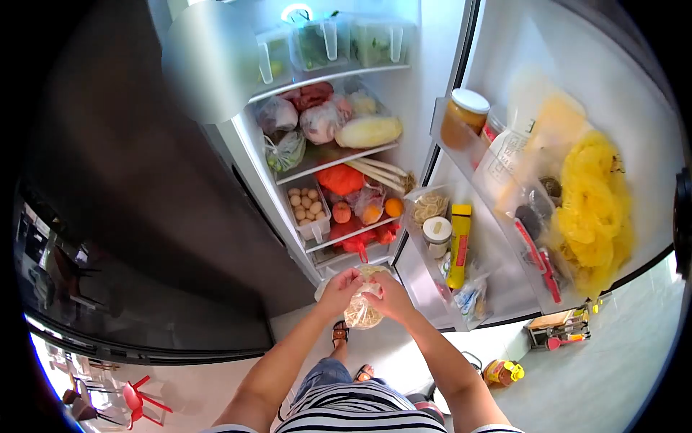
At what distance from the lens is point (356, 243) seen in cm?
102.6

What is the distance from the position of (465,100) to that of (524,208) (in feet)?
0.662

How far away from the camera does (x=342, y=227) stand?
1010 mm

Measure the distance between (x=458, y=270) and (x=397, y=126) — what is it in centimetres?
46.2

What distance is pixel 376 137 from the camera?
0.675m

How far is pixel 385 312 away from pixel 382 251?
3.040ft

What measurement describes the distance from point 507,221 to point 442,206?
328mm

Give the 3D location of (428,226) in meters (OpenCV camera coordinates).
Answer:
(0.209, 0.006, 0.604)

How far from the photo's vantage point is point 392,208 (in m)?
0.919

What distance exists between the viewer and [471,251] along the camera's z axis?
0.573 m

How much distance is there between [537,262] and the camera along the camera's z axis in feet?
0.790

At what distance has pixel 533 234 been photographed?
0.779ft

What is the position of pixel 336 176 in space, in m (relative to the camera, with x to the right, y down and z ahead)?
(-0.068, -0.185, 0.834)

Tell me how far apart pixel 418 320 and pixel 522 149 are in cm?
37.0

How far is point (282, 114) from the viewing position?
60.2 cm

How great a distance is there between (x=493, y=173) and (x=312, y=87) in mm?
575

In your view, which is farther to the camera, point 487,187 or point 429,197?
point 429,197

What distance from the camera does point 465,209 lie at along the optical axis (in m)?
0.531

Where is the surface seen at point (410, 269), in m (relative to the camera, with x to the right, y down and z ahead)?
(0.336, 0.264, 1.266)
